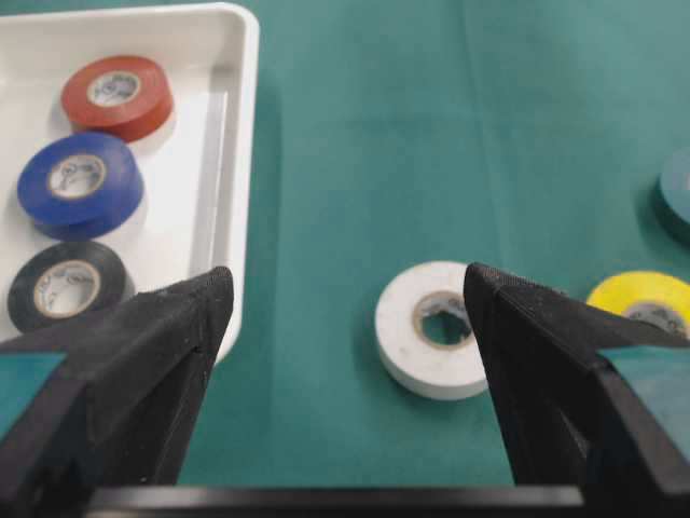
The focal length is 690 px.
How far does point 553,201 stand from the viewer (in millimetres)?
441

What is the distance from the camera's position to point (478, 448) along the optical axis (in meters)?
0.35

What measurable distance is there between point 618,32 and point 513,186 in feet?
0.60

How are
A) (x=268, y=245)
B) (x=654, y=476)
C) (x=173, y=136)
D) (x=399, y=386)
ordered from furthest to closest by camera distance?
(x=173, y=136)
(x=268, y=245)
(x=399, y=386)
(x=654, y=476)

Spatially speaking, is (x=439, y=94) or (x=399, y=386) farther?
(x=439, y=94)

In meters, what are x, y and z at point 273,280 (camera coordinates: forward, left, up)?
(0.416, 0.037, -0.016)

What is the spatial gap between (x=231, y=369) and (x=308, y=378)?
0.04m

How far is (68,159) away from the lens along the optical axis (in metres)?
0.45

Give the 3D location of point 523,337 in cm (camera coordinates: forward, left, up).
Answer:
(12.4, -3.4, -1.5)

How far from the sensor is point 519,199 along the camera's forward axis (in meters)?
0.44

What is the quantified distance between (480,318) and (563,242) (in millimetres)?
294

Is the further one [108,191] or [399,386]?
[108,191]

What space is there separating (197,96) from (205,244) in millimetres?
136

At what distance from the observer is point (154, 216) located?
44.6 centimetres

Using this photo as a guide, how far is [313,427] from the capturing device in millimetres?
364

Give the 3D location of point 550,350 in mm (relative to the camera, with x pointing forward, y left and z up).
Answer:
(112, -35, -16)

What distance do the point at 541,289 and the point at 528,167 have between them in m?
0.34

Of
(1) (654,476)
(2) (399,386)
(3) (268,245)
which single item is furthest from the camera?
(3) (268,245)

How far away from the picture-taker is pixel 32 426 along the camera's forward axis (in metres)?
0.09

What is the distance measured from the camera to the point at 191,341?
138 mm

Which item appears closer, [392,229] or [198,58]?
[392,229]

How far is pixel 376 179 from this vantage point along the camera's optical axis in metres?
0.46

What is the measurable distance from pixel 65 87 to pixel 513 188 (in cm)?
32.2
